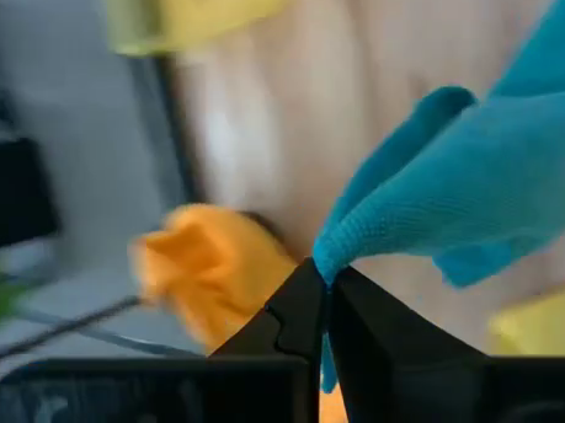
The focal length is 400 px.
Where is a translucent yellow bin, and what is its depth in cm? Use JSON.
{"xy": [168, 15], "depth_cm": 45.0}
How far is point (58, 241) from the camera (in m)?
2.49
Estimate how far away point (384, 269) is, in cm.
37.8
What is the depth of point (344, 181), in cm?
38.0
